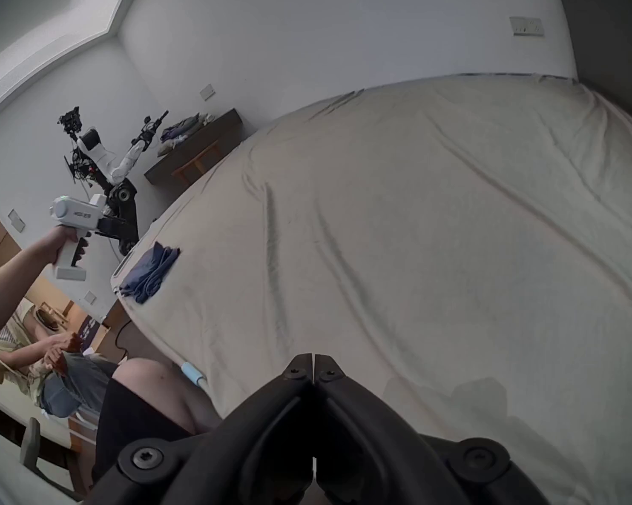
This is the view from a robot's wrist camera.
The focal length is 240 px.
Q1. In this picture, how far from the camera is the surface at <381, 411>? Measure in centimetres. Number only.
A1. 6

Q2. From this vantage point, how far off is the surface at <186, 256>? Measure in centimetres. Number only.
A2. 58

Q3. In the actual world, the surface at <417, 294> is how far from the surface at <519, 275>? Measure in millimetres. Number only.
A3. 118

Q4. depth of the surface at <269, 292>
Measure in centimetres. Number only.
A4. 35

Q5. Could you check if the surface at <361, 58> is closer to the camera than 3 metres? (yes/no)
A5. Yes.

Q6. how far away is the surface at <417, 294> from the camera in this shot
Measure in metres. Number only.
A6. 0.25

